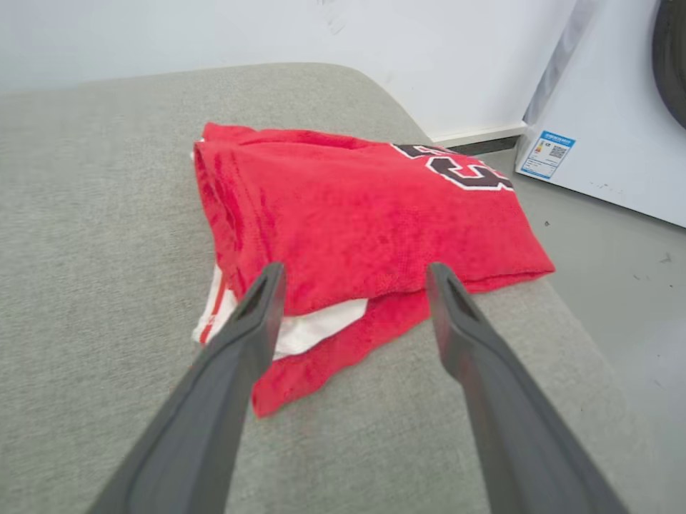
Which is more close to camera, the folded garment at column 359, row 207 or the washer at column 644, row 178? folded garment
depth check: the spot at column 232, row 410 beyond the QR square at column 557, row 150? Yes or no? No
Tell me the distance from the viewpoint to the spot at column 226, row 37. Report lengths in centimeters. 52.4
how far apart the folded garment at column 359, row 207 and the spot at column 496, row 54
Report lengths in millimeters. 688
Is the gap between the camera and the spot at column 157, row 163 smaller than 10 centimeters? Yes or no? No
